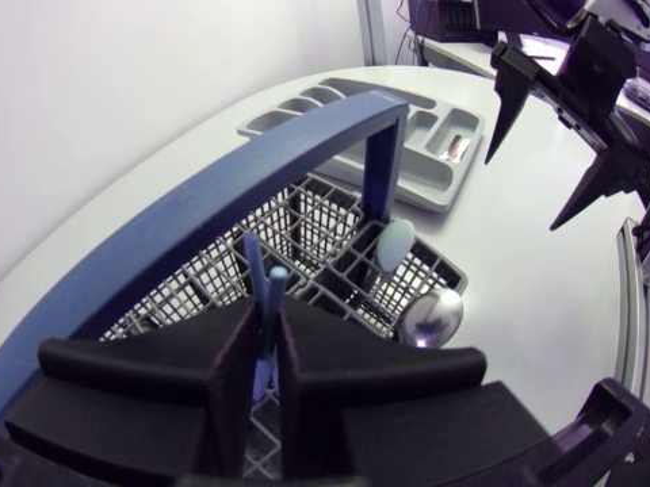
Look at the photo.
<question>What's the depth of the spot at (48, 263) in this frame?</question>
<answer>380 millimetres</answer>
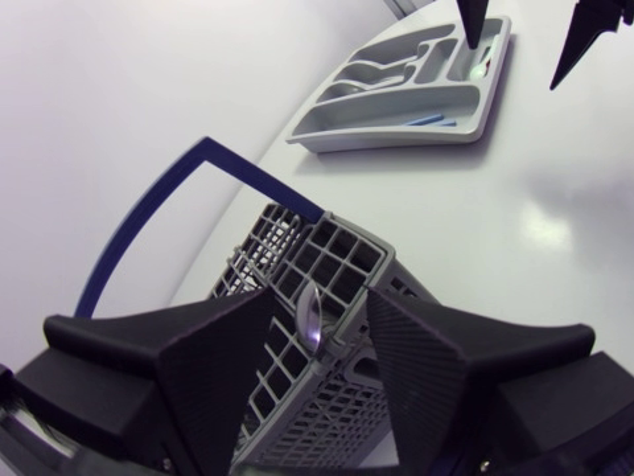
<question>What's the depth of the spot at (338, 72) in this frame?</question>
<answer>543 millimetres</answer>
